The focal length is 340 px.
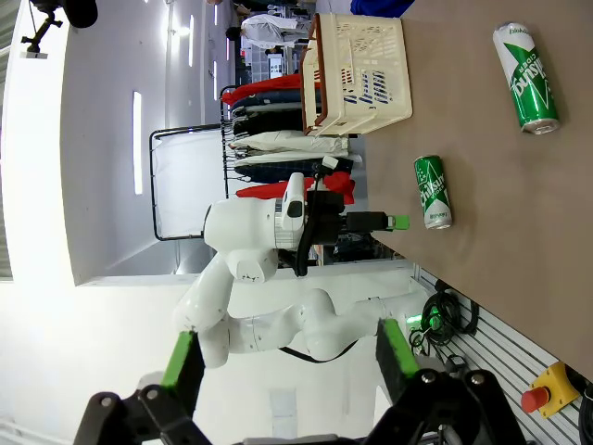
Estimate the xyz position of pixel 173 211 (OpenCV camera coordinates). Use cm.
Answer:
(-107.5, -15.3, 278.7)

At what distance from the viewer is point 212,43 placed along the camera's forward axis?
20.738 ft

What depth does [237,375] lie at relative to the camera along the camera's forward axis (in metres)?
1.860

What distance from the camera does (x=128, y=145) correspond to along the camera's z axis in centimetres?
306.4

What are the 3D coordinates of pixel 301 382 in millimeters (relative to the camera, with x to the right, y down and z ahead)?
(31, 943, 1912)

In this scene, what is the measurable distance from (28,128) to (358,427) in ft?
10.246

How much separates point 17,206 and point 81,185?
537mm

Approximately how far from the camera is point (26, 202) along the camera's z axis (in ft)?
5.845

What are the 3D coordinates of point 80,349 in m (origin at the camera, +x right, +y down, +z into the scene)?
(-1.559, 0.869, 1.938)

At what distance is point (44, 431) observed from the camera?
6.601 feet

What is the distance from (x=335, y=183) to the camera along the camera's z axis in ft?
6.970

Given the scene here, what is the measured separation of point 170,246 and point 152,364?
8.219 ft

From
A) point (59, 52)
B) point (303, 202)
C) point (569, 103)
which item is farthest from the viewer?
point (59, 52)

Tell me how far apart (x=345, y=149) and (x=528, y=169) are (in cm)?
168.8

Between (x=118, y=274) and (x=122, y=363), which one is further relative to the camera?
(x=118, y=274)

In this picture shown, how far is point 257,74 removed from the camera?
7.154 metres

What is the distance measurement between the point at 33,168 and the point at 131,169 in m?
1.382

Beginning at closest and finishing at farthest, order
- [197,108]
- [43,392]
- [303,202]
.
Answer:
1. [303,202]
2. [43,392]
3. [197,108]

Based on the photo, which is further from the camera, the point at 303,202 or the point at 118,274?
the point at 118,274

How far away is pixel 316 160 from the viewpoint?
79.16 inches

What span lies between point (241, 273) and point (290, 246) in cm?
9.9

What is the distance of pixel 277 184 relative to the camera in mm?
2093

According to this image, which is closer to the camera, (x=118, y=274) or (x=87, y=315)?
(x=87, y=315)
